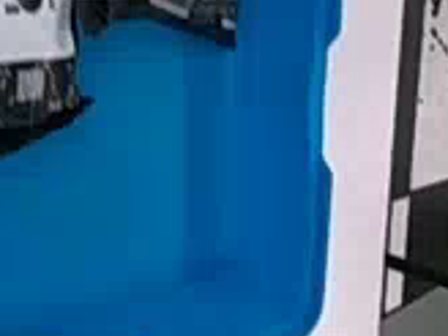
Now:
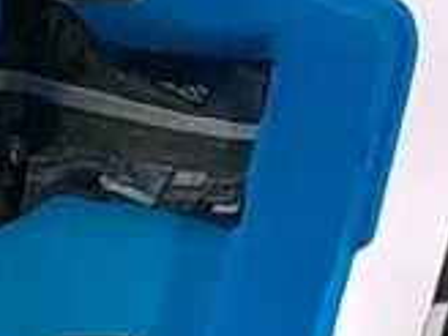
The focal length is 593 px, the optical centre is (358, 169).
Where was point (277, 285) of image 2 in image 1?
[271, 89]
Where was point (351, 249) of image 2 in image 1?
[325, 43]
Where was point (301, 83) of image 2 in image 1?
out of view
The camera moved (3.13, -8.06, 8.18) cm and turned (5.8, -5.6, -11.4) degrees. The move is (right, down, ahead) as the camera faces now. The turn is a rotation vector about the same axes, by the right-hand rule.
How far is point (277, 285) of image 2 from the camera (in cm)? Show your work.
In image 1: (271, 89)
Lens distortion: small
Without the rotation = (271, 89) rotated by (-5.8, 5.6, 11.4) degrees = (341, 140)
Parallax in y = 140 − 285 = -145 px
Pixels from centre = 140 − 169 = -29 px
Depth = (focal length × move down − pixels from centre × move ahead) ÷ parallax = (593 × (-8.06) − (-29) × 8.18) ÷ (-145) = (-4779.58 − (-237.22)) ÷ (-145) = -4542.36 ÷ (-145) = 31.3 cm
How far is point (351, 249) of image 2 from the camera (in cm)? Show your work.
In image 1: (325, 43)
Lens distortion: small
Without the rotation = (325, 43) rotated by (-5.8, 5.6, 11.4) degrees = (402, 106)
Parallax in y = 106 − 249 = -143 px
Pixels from centre = 106 − 169 = -63 px
Depth = (focal length × move down − pixels from centre × move ahead) ÷ parallax = (593 × (-8.06) − (-63) × 8.18) ÷ (-143) = (-4779.58 − (-515.34)) ÷ (-143) = -4264.24 ÷ (-143) = 29.8 cm
